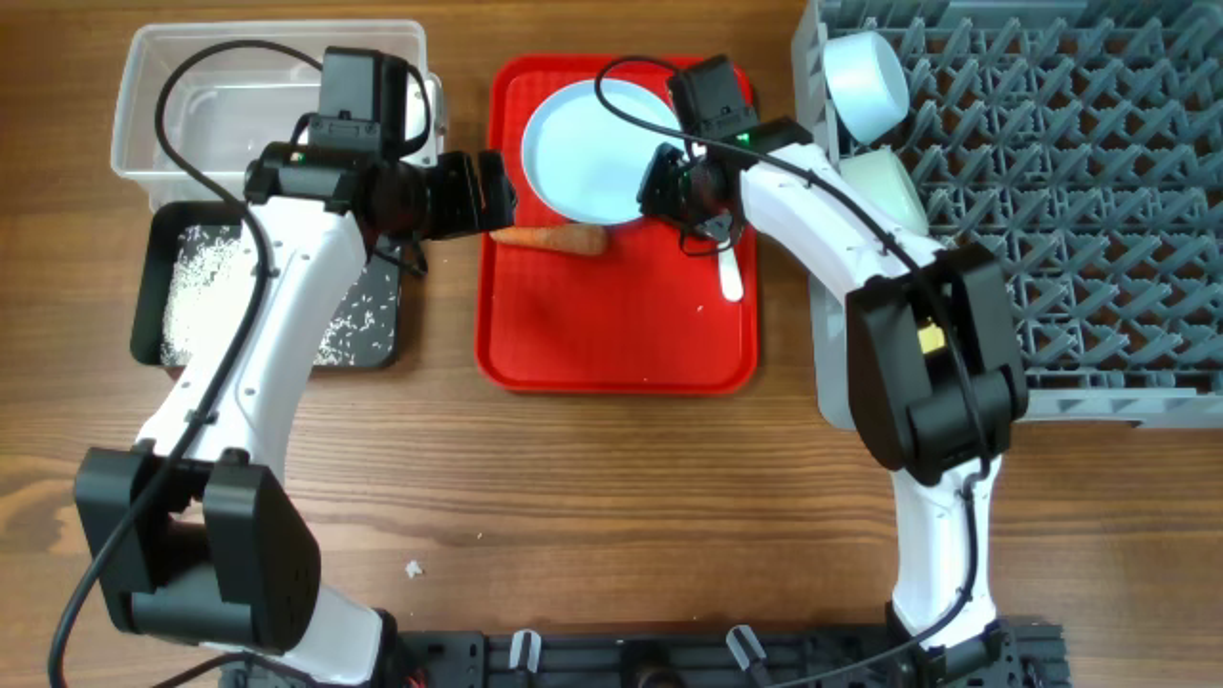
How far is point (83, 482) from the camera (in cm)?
41.4
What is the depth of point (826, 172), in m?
0.634
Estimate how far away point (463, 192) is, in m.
0.710
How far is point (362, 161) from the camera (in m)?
0.547
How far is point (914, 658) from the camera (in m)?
0.698
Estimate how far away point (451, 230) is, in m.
0.716
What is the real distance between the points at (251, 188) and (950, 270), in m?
0.433
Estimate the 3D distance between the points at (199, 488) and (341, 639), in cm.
21.6
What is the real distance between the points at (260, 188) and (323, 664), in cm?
32.1
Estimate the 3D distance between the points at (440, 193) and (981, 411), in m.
0.433
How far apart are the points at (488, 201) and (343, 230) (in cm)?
21.8
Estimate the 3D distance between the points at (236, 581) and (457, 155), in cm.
39.1
